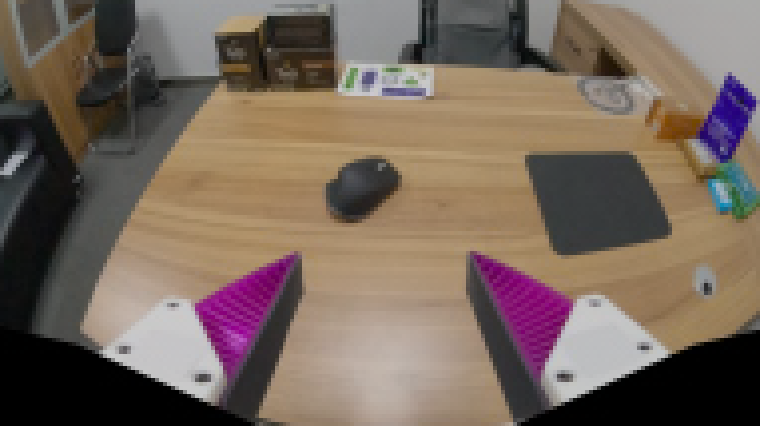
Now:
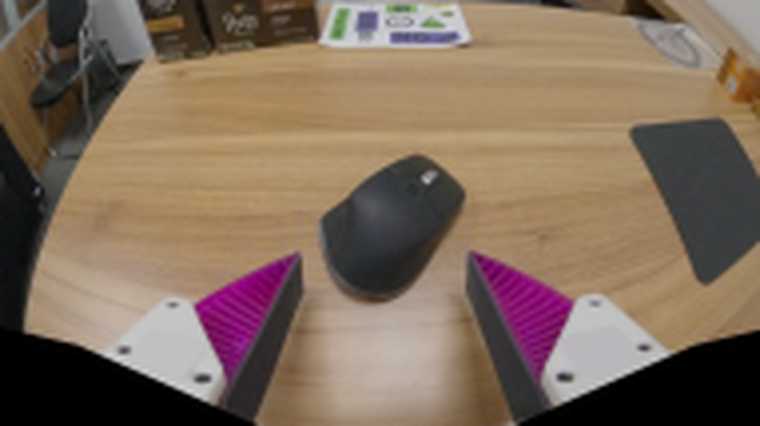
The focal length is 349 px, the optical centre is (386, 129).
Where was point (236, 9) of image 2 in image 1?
[285, 65]
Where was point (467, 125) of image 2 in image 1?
[414, 146]
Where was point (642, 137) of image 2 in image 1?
[534, 161]
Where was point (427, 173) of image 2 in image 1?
[380, 164]
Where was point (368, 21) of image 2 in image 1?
[369, 78]
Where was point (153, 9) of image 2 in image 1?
[228, 57]
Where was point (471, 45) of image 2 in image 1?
[434, 97]
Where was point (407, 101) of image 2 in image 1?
[383, 130]
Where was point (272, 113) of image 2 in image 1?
[305, 131]
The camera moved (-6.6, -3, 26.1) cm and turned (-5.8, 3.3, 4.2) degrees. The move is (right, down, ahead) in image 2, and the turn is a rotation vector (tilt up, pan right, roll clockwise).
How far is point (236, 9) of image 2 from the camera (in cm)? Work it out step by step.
In image 1: (285, 65)
Lens distortion: too large to triangulate
Depth: about 40.1 cm
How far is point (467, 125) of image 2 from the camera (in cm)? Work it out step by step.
In image 1: (414, 146)
Lens distortion: small
Without the rotation = (414, 146) rotated by (5.8, -3.3, -4.2) degrees = (394, 109)
Parallax in x = 394 - 467 = -73 px
Pixels from centre = 394 - 386 = 8 px
Depth = (focal length * move right - pixels from centre * move ahead) / parallax = (349 * (-6.6) - 8 * 26.1) / (-73) = (-2303.4 - 208.8) / (-73) = -2512.2 / (-73) = 34.4 cm
